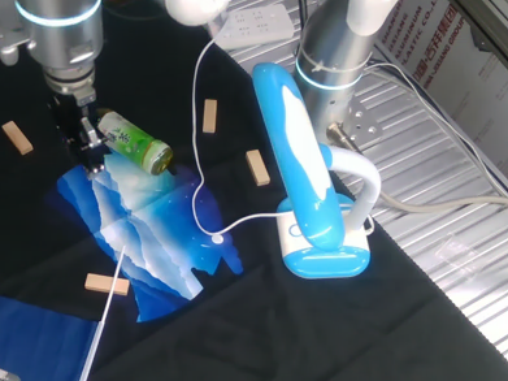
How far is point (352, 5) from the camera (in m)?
0.909
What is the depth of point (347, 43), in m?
0.988
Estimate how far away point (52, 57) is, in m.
0.739
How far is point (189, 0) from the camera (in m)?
0.638
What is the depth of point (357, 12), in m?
0.916
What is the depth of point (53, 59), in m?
0.740
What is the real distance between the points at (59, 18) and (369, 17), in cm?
50.8
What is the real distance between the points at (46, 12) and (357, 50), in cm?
55.9
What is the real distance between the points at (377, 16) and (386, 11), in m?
0.020
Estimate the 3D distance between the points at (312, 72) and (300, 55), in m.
0.040
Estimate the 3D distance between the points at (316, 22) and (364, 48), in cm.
9.3
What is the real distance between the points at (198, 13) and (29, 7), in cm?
19.4
